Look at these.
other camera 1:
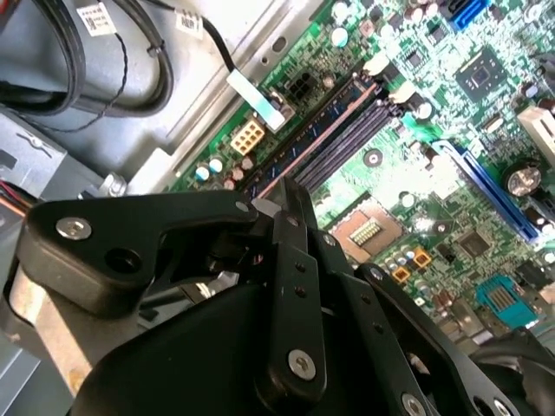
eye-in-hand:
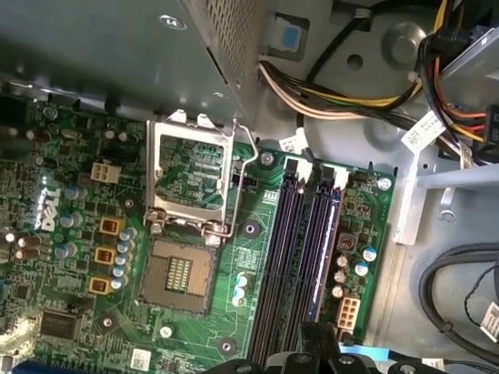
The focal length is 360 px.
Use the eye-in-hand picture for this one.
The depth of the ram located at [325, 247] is 19.3 cm.
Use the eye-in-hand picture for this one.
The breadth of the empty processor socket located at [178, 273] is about 4.2 cm.
